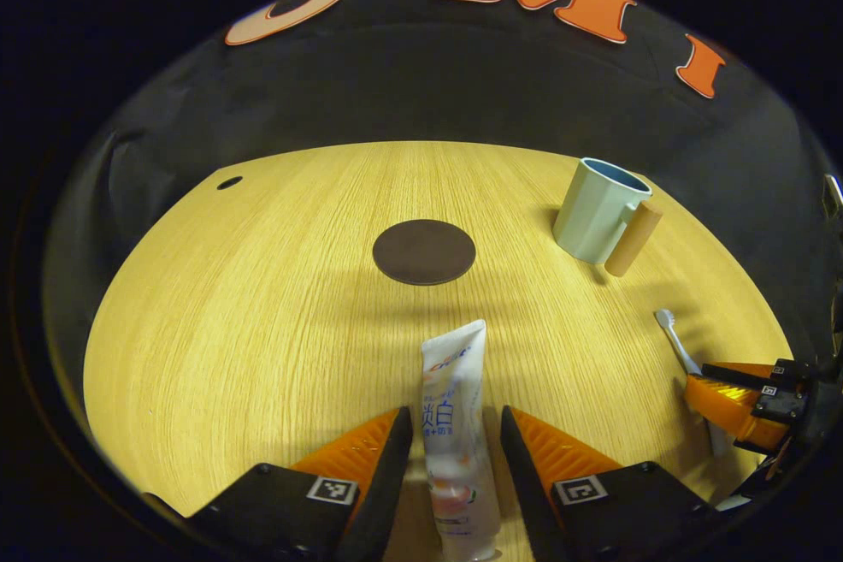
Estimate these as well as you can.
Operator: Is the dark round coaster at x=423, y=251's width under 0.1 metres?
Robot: yep
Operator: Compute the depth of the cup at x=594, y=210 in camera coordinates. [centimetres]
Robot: approx. 19.7 centimetres
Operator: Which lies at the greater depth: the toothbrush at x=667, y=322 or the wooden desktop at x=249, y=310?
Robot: the toothbrush
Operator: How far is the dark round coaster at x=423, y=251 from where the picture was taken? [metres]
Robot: approx. 0.220 metres
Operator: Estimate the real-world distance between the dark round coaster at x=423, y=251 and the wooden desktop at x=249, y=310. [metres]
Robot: approx. 0.152 metres
